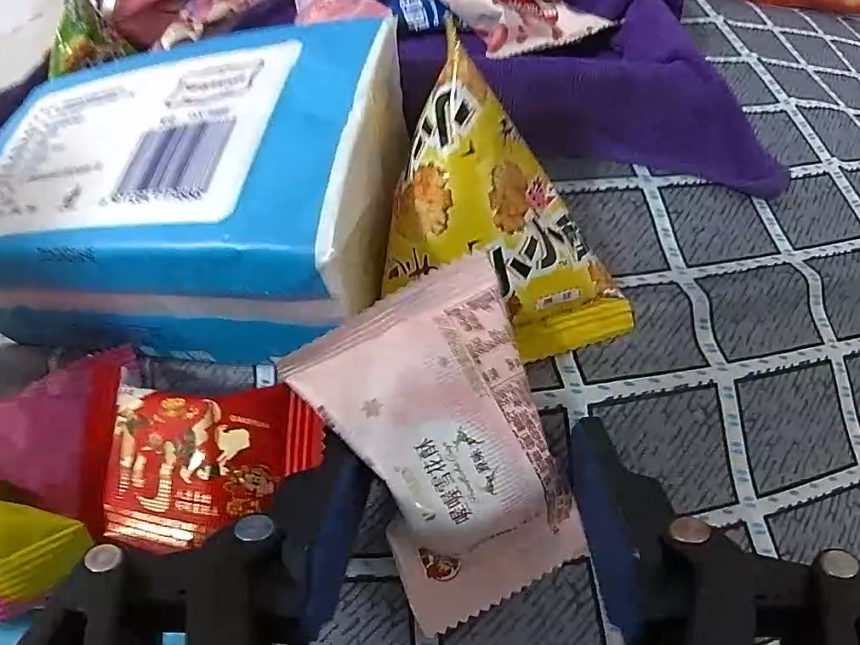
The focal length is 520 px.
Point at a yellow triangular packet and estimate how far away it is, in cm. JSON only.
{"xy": [488, 219], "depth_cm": 11.9}
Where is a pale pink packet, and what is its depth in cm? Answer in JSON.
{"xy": [463, 449], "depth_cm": 10.3}
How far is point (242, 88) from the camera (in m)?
0.117
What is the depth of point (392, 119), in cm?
13.4
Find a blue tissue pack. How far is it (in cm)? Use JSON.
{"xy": [165, 194], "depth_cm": 10.1}
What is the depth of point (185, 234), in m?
0.096
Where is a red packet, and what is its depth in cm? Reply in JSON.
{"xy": [190, 466], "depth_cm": 10.3}
